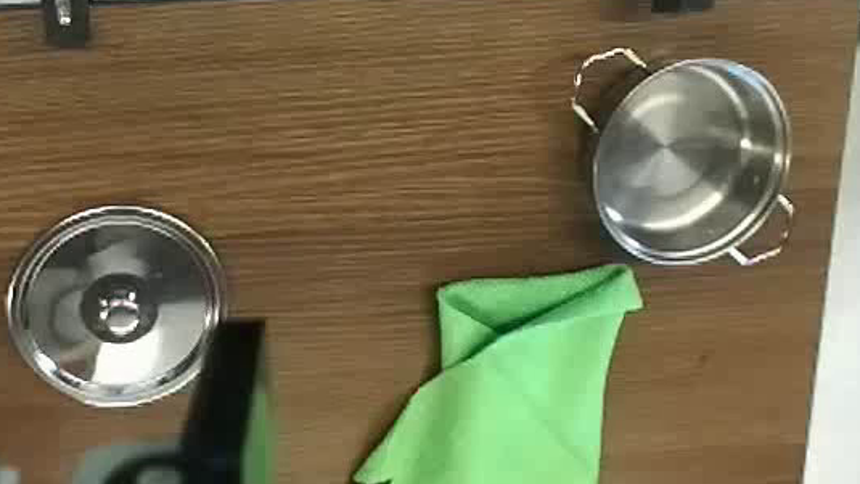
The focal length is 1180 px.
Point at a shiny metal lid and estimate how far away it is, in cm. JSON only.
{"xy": [118, 277], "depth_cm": 52.5}
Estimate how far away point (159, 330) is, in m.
0.537
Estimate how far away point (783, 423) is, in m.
0.628
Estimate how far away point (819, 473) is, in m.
1.490
